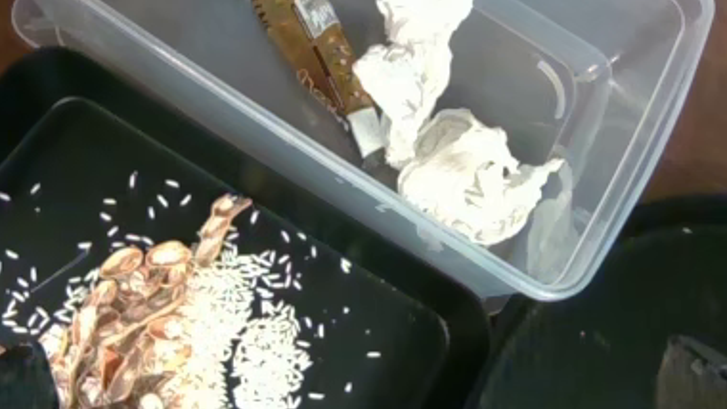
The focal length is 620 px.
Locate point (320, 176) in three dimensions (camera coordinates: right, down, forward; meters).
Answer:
(-0.019, -0.012, 0.272)

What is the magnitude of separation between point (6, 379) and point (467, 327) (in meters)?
0.26

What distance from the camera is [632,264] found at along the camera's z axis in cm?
35.9

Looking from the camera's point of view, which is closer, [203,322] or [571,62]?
[203,322]

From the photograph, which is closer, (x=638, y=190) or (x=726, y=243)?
(x=638, y=190)

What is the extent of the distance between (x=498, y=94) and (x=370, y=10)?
0.10 metres

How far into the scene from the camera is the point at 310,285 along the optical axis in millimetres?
330

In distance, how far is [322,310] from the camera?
328 millimetres

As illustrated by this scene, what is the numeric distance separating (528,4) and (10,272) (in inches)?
12.92

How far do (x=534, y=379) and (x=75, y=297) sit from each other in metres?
0.24

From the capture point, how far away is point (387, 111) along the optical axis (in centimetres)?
31.6

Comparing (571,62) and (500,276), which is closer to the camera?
(500,276)

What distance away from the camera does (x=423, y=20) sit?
34.1 centimetres

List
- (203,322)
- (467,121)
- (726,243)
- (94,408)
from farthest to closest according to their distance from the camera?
(726,243), (467,121), (203,322), (94,408)

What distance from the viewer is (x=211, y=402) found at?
305 mm

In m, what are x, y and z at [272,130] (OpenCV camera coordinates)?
(-0.037, -0.030, 0.249)

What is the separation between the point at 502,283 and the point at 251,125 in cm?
12.3

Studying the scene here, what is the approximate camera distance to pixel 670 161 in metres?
0.39

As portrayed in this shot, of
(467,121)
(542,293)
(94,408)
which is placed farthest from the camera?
(467,121)

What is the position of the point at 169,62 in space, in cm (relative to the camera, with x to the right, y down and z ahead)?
(-8.0, -5.8, 25.0)

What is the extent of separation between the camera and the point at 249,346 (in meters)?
0.32

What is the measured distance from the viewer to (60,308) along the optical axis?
0.31 m

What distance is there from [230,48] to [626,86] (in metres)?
0.23
